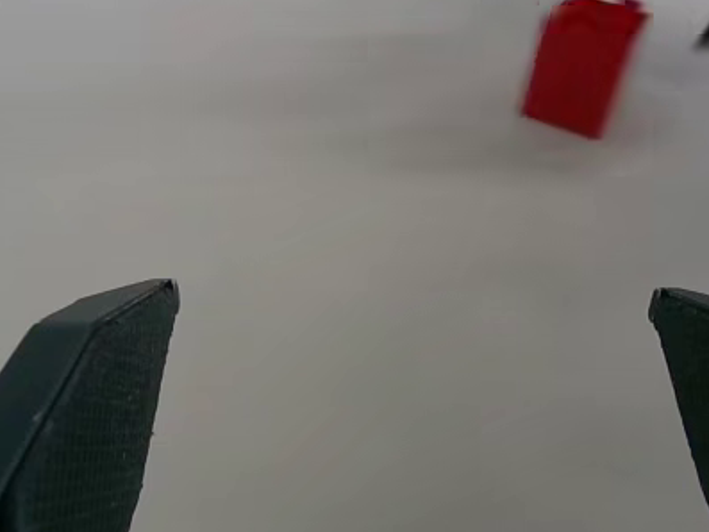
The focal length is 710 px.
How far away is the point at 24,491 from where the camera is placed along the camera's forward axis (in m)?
0.059

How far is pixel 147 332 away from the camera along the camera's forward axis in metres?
0.090

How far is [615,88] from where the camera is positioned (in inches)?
9.59

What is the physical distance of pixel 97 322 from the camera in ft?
0.254

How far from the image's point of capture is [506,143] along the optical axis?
0.789 feet

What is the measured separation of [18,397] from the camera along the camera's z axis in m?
0.066

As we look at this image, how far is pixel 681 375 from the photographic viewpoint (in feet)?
0.306

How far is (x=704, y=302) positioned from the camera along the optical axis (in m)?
0.091

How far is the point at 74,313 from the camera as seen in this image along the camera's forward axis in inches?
3.25
